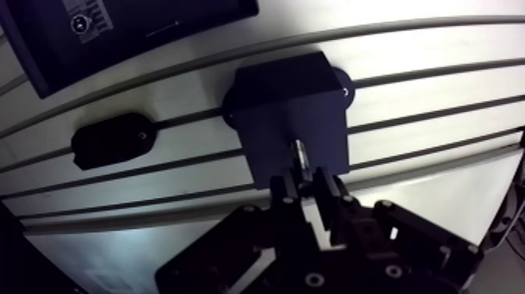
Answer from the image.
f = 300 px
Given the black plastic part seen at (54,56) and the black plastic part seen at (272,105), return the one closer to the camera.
The black plastic part seen at (272,105), by the look of it.
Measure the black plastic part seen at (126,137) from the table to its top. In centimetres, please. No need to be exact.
I'd say 3 cm.
